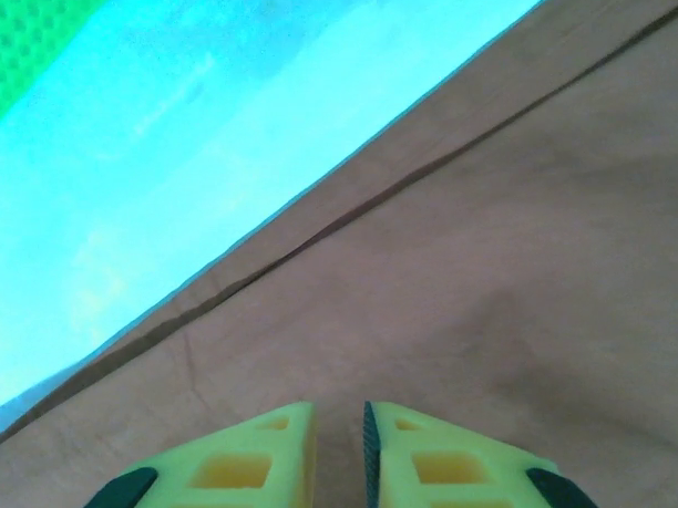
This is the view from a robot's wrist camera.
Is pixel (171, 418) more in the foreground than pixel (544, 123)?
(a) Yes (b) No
b
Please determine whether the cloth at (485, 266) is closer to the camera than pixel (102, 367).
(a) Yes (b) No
a
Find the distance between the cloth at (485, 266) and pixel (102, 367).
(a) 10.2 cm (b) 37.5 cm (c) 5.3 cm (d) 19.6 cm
d
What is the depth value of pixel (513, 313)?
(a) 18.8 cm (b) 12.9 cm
a
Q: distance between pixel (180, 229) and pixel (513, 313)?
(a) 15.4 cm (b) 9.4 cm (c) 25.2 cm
a
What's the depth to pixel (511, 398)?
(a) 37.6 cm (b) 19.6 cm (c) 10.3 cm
b
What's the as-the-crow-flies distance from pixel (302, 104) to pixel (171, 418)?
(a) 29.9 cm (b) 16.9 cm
b
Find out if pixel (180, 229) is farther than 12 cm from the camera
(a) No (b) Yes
b
